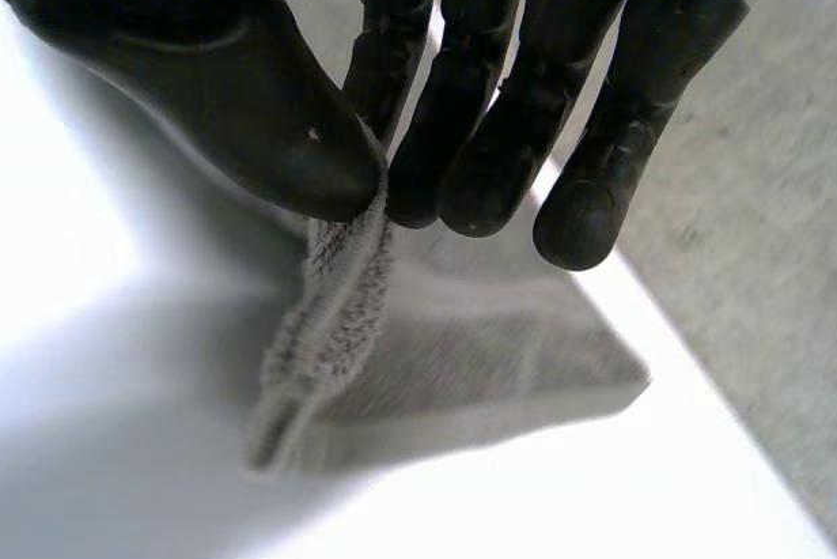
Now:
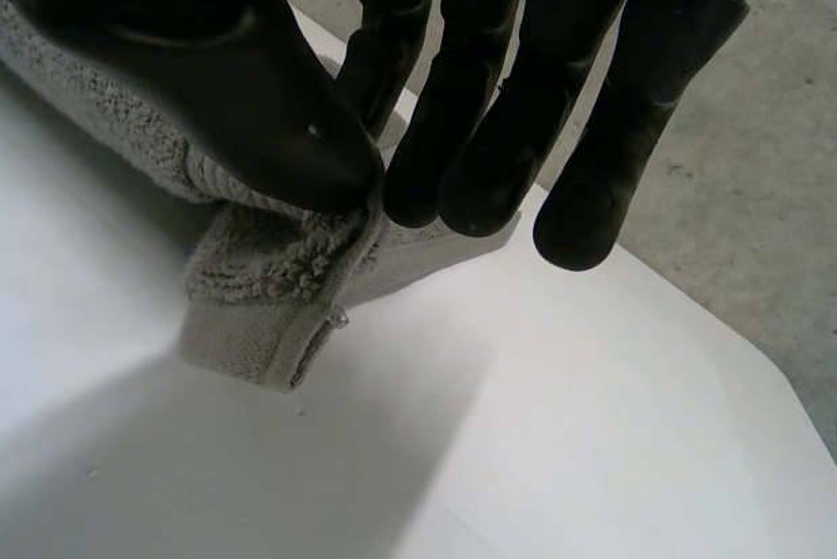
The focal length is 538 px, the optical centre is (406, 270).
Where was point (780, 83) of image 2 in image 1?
out of view
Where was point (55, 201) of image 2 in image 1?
[231, 279]
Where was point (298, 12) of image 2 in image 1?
hidden
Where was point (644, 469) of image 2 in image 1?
out of view
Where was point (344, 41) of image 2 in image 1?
hidden
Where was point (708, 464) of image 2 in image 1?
out of view
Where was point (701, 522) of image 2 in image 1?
out of view
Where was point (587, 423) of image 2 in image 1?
out of view
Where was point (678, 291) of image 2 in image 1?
[805, 516]
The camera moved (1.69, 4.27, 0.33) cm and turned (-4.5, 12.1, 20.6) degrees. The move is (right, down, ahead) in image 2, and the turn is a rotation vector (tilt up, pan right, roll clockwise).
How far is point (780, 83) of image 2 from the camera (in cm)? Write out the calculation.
Same point in image 1: out of view, so can't triangulate
Estimated depth ≈ 55.4 cm
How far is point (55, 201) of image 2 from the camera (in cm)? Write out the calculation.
Same point in image 1: (231, 279)
Lens distortion: small
Corrected for the turn = (231, 279) rotated by (4.5, -12.1, -20.6) degrees = (106, 325)
Shift in y = 325 − 201 = 124 px
Pixels from centre = 325 − 270 = 55 px
Depth = (focal length × move down − pixels from centre × move ahead) / shift = (538 × 4.27 − 55 × 0.33) / 124 = (2297.26 − 18.15) / 124 = 2279.11 / 124 = 18.4 cm
